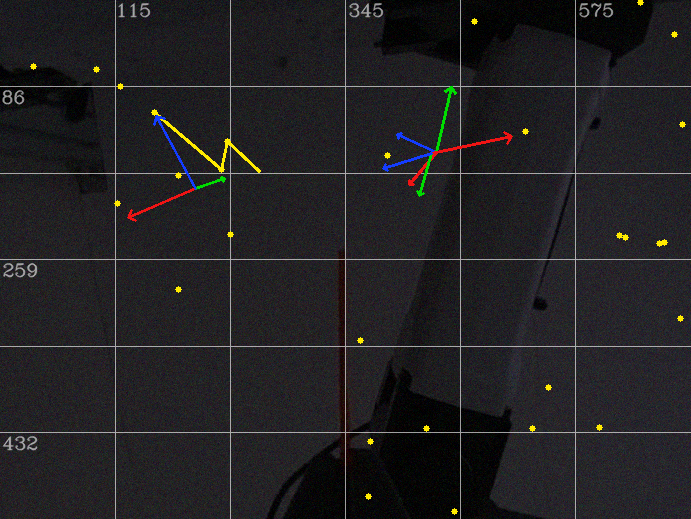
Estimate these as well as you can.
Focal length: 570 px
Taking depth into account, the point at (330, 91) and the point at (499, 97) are 53.1cm apart.
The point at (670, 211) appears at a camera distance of 78.3cm.
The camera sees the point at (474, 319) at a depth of 26.3cm.
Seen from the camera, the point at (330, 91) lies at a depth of 76.3cm.
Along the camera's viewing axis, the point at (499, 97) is 26.1cm out.
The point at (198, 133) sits 76.6cm from the camera.
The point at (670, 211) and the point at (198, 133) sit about 65.3cm from each other.
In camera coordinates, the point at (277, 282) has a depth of 78.8cm.
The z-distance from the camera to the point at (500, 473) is 81.9cm.
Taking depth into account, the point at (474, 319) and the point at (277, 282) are 54.7cm apart.
